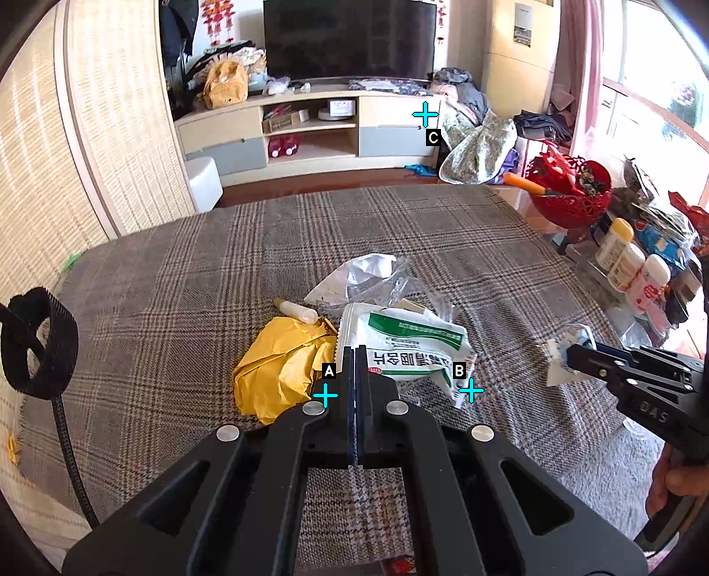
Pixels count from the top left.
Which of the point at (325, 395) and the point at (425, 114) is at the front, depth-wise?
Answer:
The point at (325, 395).
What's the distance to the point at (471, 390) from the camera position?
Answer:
24 cm.
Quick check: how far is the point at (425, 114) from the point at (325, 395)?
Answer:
156 cm.
